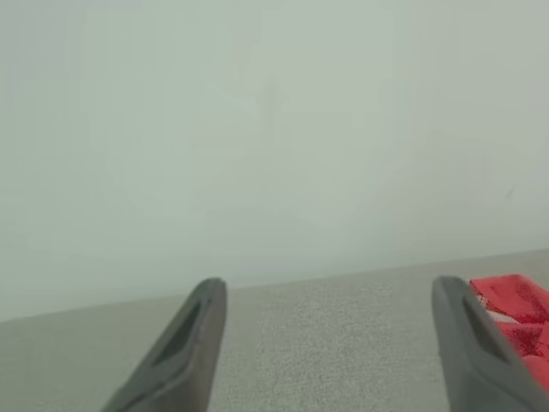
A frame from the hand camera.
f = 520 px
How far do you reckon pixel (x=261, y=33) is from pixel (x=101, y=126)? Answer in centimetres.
18.9 centimeters.
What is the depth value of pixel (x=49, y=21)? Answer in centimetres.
53.8 centimeters.
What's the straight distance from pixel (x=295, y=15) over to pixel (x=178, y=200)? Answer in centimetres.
22.8 centimeters.
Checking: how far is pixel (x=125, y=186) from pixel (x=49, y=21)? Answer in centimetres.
16.9 centimeters.
